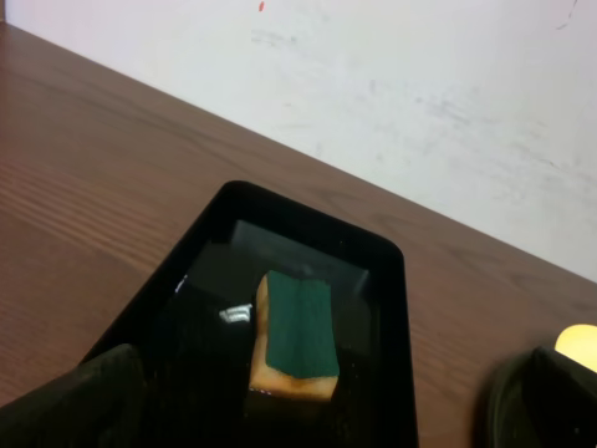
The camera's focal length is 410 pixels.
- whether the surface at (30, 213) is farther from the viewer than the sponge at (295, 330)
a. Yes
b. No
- a.
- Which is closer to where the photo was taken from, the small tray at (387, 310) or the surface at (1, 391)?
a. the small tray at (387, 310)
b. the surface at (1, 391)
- b.
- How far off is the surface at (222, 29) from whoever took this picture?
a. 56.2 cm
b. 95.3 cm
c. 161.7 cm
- a.
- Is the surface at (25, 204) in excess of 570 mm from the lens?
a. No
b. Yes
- a.
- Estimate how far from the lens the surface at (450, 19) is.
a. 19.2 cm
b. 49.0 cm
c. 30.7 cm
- b.
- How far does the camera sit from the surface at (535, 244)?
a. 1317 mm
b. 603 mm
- b.
